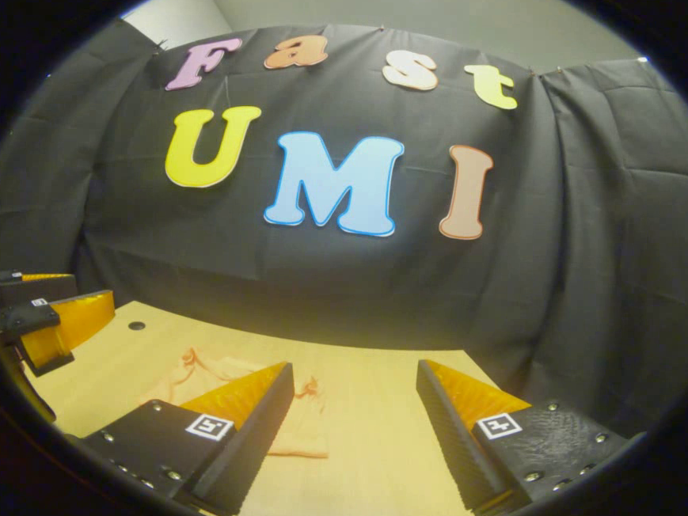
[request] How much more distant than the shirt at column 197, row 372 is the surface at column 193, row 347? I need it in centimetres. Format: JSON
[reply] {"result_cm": 8.8}
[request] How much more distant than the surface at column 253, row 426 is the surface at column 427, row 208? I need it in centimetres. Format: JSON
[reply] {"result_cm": 55.9}
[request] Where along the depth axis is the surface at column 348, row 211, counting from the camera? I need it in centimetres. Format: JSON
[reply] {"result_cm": 63.6}
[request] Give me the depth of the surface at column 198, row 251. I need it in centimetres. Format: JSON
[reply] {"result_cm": 64.1}
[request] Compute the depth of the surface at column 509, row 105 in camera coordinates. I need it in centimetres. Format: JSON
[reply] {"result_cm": 57.8}
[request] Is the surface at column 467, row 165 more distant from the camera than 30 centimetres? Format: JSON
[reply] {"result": true}
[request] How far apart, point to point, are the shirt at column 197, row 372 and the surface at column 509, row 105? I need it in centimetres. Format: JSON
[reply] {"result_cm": 125.9}
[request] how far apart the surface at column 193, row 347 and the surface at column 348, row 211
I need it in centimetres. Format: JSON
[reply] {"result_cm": 56.2}
